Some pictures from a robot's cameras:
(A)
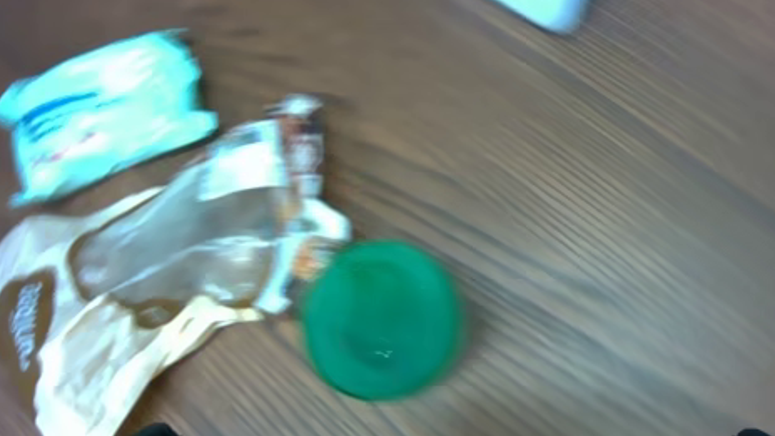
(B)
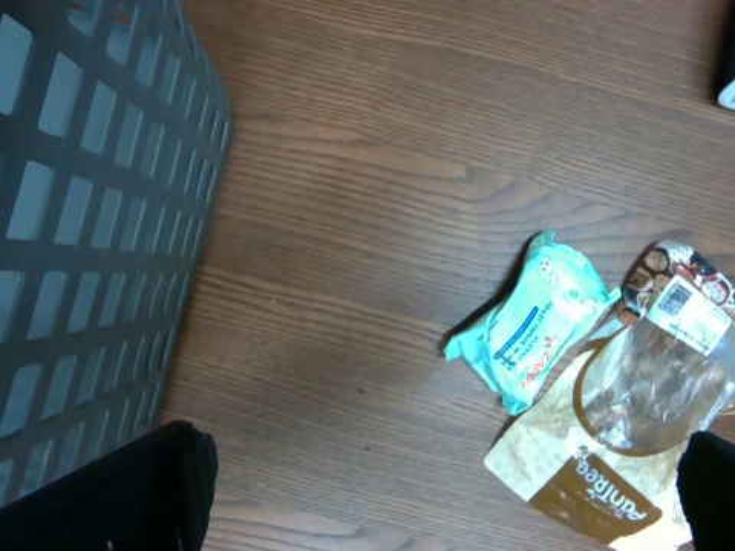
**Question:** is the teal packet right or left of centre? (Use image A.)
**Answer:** left

